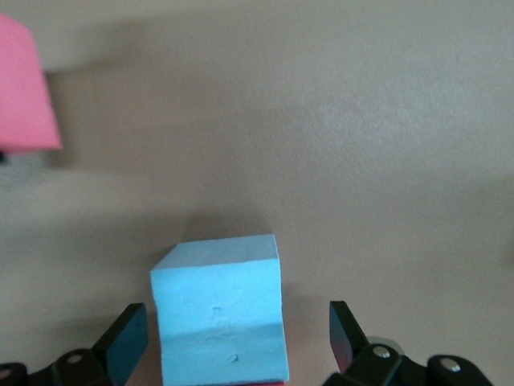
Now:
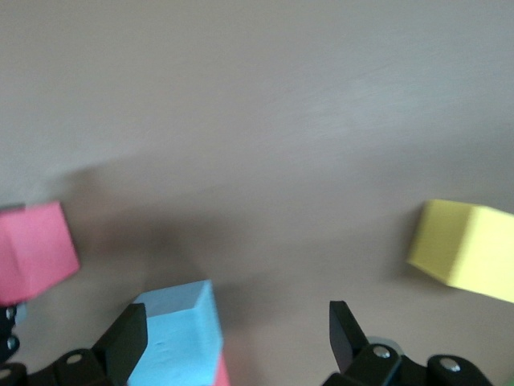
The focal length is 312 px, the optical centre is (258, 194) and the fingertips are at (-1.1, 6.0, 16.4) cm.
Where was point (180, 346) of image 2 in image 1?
[247, 316]
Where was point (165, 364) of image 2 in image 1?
[221, 341]
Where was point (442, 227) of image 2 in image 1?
out of view
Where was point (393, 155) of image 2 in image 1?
out of view
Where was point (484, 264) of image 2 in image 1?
out of view
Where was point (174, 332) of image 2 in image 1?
[241, 292]
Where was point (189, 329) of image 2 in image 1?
[263, 289]
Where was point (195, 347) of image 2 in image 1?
[270, 319]
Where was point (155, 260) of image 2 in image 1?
[204, 199]
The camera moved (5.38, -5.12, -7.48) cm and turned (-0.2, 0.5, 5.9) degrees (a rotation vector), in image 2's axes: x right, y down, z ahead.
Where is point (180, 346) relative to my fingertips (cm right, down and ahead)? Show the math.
In image 1: (247, 316)
Lens distortion: small
Corrected for the turn = (247, 316) rotated by (0.2, -0.5, -5.9) degrees = (257, 315)
Disparity in x = 257 − 180 = 77 px
Pixels from centre = 257 − 258 = -1 px
Depth = (focal length × move right − pixels from centre × move ahead) / disparity = (312 × 5.38 − (-1) × (-7.48)) / 77 = (1678.56 − 7.48) / 77 = 1671.08 / 77 = 21.7 cm
Right of the camera = (x − centre x) × depth / focal length = (180 − 258) × 21.7 / 312 = -5.4 cm
Down from the camera = (y − centre y) × depth / focal length = (346 − 194) × 21.7 / 312 = 10.6 cm
Offset = (right, down, depth) − fingertips = (-5.4, 10.6, 21.7) − (-1.1, 6.0, 16.4) = (-4.3, 4.6, 5.3) cm
Between the fingers? no
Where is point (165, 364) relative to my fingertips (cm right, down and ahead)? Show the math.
In image 1: (221, 341)
Lens distortion: small
Corrected for the turn = (221, 341) rotated by (0.2, -0.5, -5.9) degrees = (234, 343)
Disparity in x = 234 − 165 = 69 px
Pixels from centre = 234 − 258 = -24 px
Depth = (focal length × move right − pixels from centre × move ahead) / disparity = (312 × 5.38 − (-24) × (-7.48)) / 69 = (1678.56 − 179.52) / 69 = 1499.04 / 69 = 21.7 cm
Right of the camera ≈ -6.6 cm
Down from the camera ≈ 12.0 cm
Offset = (right, down, depth) − fingertips = (-6.6, 12.0, 21.7) − (-1.1, 6.0, 16.4) = (-5.5, 6.0, 5.3) cm
Between the fingers? no
